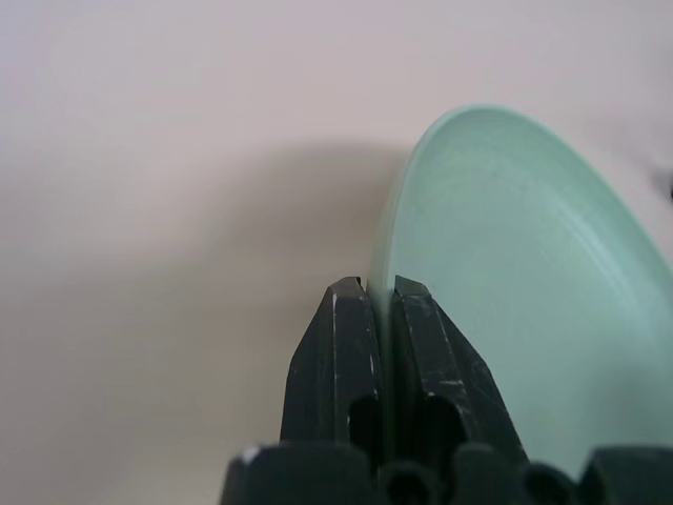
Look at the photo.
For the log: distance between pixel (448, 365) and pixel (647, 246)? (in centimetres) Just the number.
18.7
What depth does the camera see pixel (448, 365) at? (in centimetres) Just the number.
6.6
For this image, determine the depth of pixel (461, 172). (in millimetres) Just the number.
156
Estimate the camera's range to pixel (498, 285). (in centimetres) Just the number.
16.0
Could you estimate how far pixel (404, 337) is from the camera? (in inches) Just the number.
2.8
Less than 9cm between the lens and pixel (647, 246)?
no
